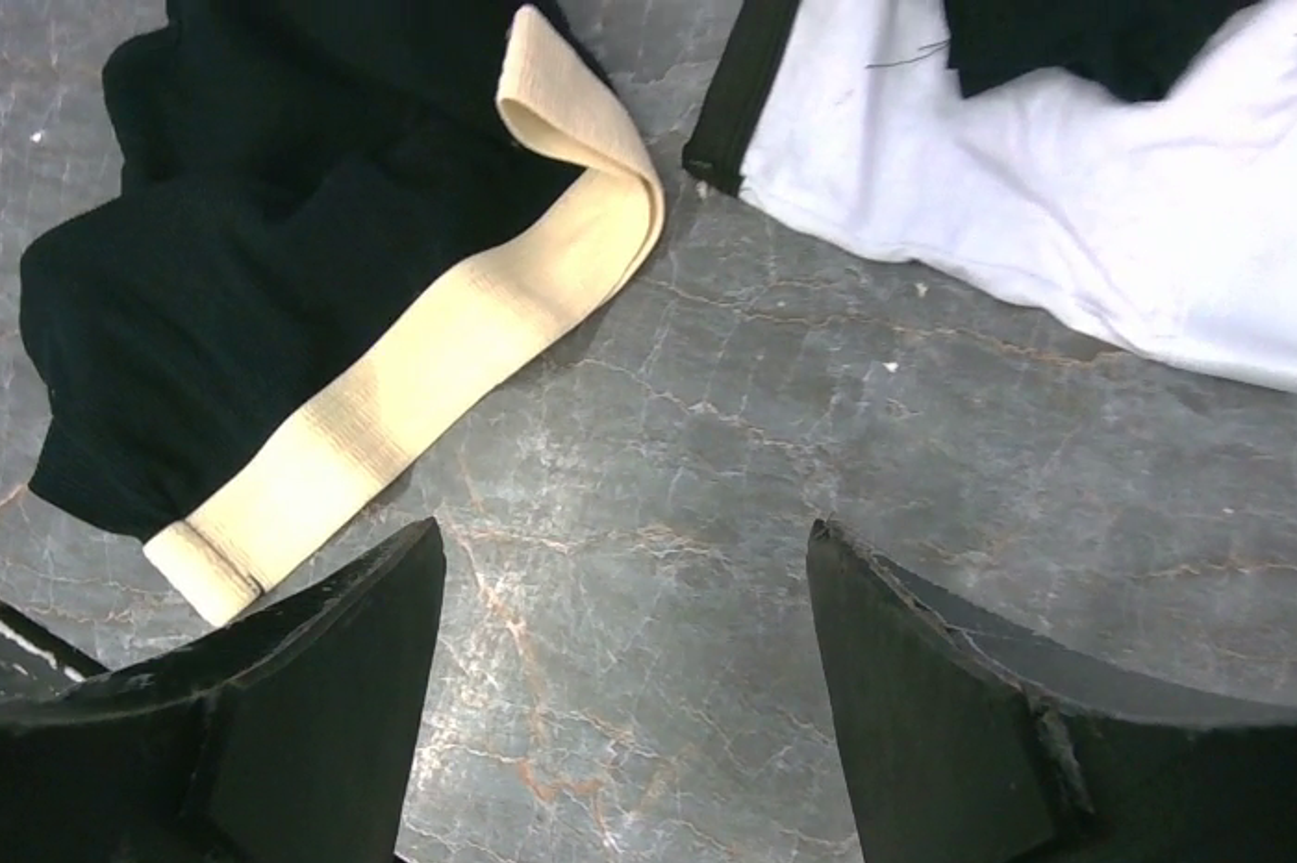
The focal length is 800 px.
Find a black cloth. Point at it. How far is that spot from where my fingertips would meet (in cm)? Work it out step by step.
Where the fingertips would meet: pixel (624, 537), depth ≈ 15.0 cm
Black cloth: pixel (1125, 41), depth ≈ 20.9 cm
Forward = object depth − fingertip depth = 20.9 − 15.0 = 5.9 cm
Right of the fingertips ≈ 13.1 cm
Down from the fingertips ≈ -12.4 cm
Total distance = √(forward² + right² + down²) = √(5.9² + 13.1² + (-12.4)²) = 19.0 cm
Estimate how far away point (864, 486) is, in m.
0.23
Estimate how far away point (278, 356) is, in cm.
24.4
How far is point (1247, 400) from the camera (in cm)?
20.7
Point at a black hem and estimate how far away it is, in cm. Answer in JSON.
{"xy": [766, 47], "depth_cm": 24.2}
